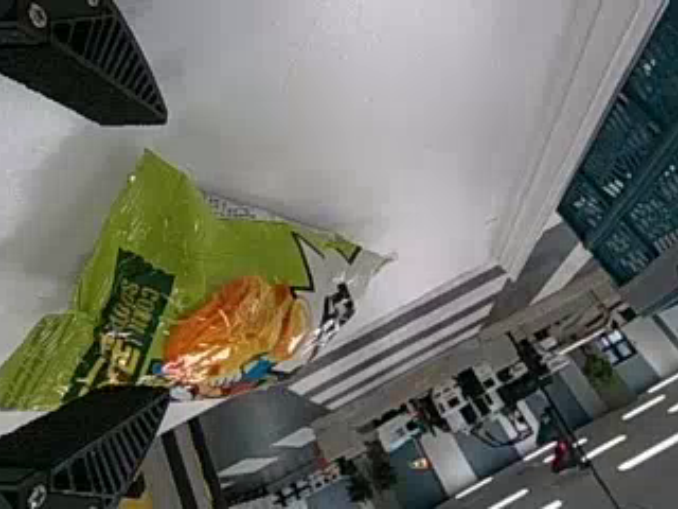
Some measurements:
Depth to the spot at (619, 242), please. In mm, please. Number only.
458
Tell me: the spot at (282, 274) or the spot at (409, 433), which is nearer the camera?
spot at (282, 274)
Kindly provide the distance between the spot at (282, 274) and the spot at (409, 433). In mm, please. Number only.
9385
